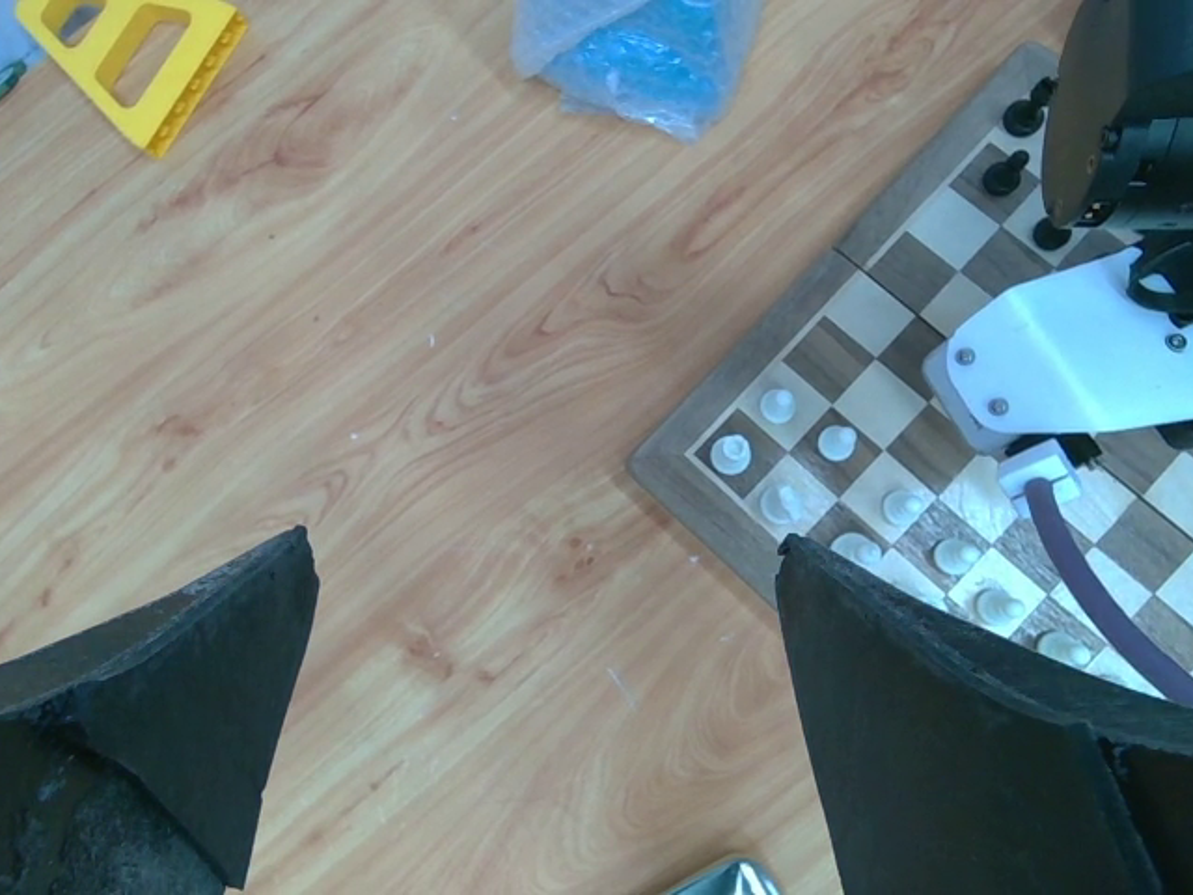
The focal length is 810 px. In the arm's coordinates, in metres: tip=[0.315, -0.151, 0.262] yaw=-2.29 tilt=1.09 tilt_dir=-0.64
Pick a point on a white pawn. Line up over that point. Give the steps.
White pawn: pixel (733, 452)
Going straight down, the gripper lands at: (622, 587)
Error right in the image ≈ 0.052 m
Error up in the image ≈ 0.060 m
Image right, in the arm's axes = (cos(yaw), sin(yaw)) = (cos(-2.29), sin(-2.29)) = (-0.659, -0.752)
Image up, in the arm's axes = (-sin(yaw), cos(yaw)) = (0.752, -0.659)
Move = error right × image right + error up × image up = 0.052 × (-0.659, -0.752) + 0.060 × (0.752, -0.659) = (0.011, -0.079) m
Target = tip + move = (0.315, -0.151) + (0.011, -0.079) = (0.326, -0.230) m
Distance to move = √(0.011² + (-0.079)²) = 0.080 m
Lined up before moving (within 0.02 m)? 0.080 ≥ 0.02, so no
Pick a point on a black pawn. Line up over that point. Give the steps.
Black pawn: pixel (1001, 178)
Going straight down, the gripper lands at: (622, 587)
Error right in the image ≈ 0.179 m
Error up in the image ≈ 0.186 m
Image right, in the arm's axes = (cos(yaw), sin(yaw)) = (cos(-2.29), sin(-2.29)) = (-0.659, -0.752)
Image up, in the arm's axes = (-sin(yaw), cos(yaw)) = (0.752, -0.659)
Move = error right × image right + error up × image up = 0.179 × (-0.659, -0.752) + 0.186 × (0.752, -0.659) = (0.022, -0.257) m
Target = tip + move = (0.315, -0.151) + (0.022, -0.257) = (0.337, -0.408) m
Distance to move = √(0.022² + (-0.257)²) = 0.258 m
Lined up before moving (within 0.02 m)? 0.258 ≥ 0.02, so no
